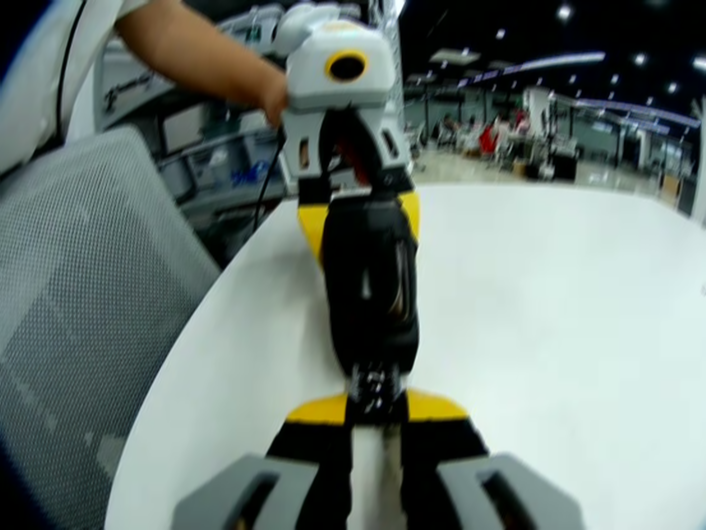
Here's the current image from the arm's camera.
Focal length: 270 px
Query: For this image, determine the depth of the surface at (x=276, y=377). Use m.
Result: 0.147 m
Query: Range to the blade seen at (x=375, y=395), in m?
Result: 0.111 m
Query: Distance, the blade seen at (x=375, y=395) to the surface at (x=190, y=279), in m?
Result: 0.220 m
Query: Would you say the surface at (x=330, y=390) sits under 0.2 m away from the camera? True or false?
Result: true
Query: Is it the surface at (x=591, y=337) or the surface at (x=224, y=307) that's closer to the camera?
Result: the surface at (x=591, y=337)
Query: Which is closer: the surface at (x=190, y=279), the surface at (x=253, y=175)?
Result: the surface at (x=190, y=279)
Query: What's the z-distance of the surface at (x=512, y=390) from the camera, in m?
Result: 0.116 m
